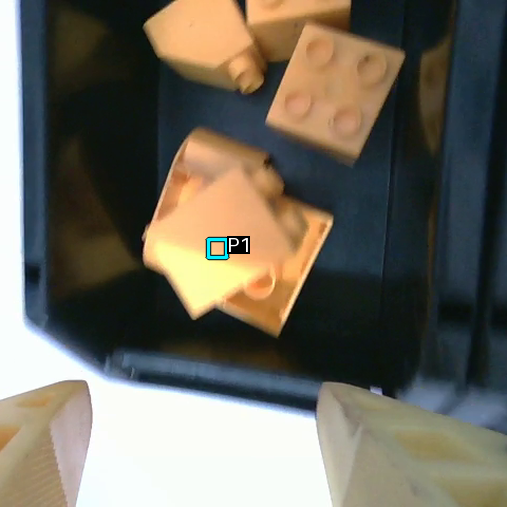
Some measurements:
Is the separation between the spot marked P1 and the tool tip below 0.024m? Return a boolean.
False
